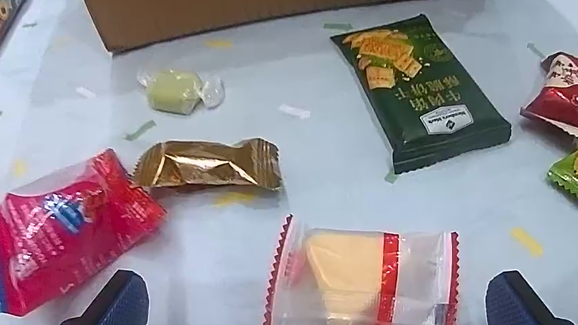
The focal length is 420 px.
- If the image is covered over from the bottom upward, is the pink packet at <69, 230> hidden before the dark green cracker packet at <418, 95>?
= yes
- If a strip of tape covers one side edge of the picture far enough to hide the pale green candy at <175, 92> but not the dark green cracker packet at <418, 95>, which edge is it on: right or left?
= left
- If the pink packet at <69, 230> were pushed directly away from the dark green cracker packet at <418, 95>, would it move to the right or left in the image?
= left
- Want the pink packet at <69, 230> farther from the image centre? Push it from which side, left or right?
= right
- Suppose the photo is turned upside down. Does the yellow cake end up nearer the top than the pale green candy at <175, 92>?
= yes
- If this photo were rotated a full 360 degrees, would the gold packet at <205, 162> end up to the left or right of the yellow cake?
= left
